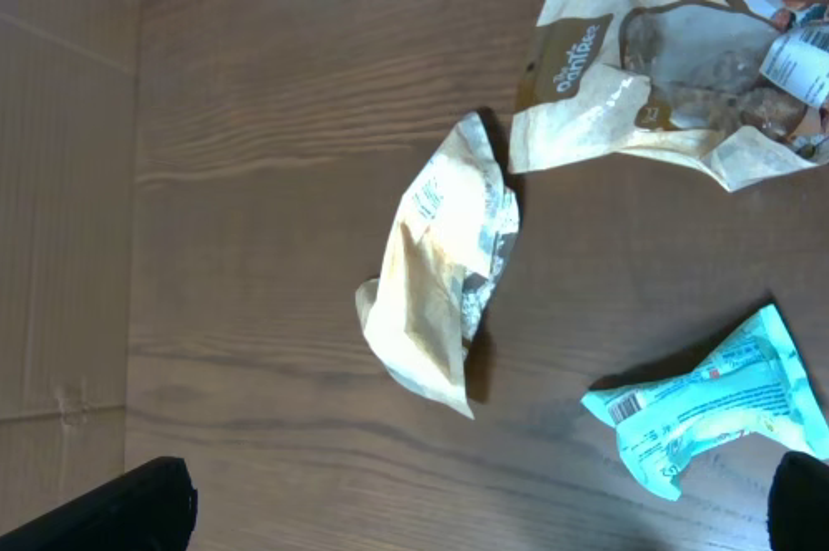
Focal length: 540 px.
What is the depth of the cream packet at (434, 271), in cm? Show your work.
Real size ≈ 20.7 cm
Opposite edges: (406, 386), (473, 112)
Apparent size = √((473 − 406)² + (386 − 112)²) = 282 px
Depth = focal length × real size ÷ apparent size = 540 × 20.7 ÷ 282 = 39.6 cm
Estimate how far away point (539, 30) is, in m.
0.39
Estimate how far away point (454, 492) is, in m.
0.42
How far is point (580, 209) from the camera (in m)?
0.38
